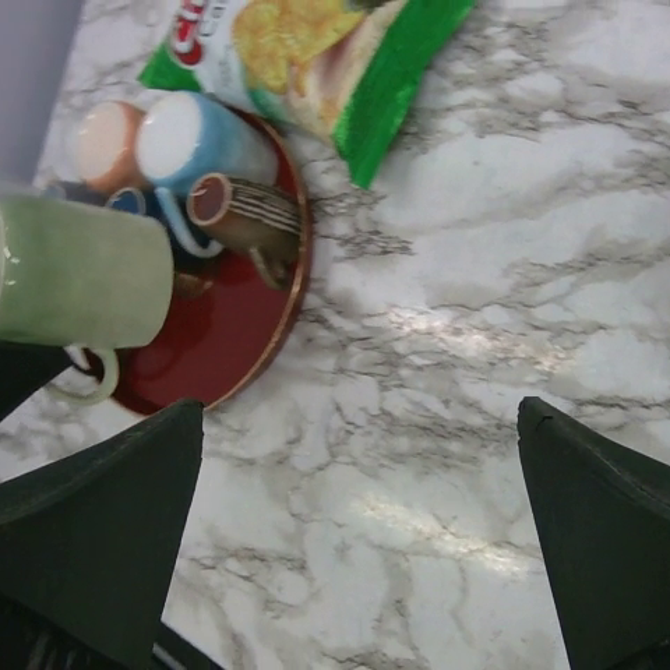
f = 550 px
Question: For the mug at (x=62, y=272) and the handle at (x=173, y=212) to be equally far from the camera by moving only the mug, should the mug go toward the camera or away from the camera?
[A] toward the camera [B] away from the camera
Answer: B

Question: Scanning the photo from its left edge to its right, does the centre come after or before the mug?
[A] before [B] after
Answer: B

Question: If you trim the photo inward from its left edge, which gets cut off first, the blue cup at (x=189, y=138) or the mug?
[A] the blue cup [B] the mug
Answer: B

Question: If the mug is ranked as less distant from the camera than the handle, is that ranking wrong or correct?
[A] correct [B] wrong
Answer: A

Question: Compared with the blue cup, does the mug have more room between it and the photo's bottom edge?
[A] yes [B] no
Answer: B

